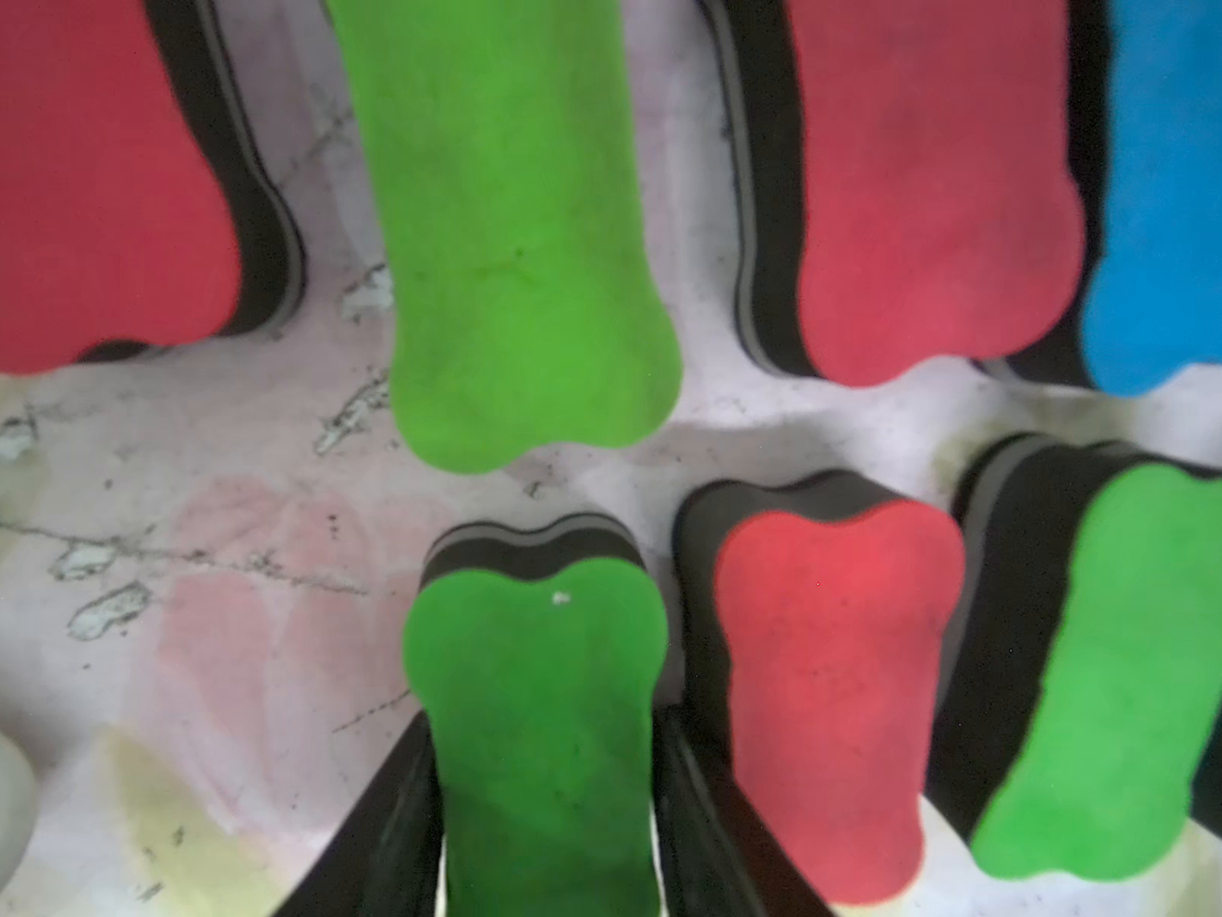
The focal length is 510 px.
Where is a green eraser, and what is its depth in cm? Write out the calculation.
Position in the image: (534, 659)
Endpoints: (428, 715), (651, 715)
Size in pixels = 651 - 428 = 223 px
Actual size ≈ 3.3 cm
Distance = focal length · actual size / size in pixels = 510 · 3.3 / 223 = 7.5 cm
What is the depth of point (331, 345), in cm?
8.1
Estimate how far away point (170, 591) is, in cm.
8.9
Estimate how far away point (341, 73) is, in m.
0.07
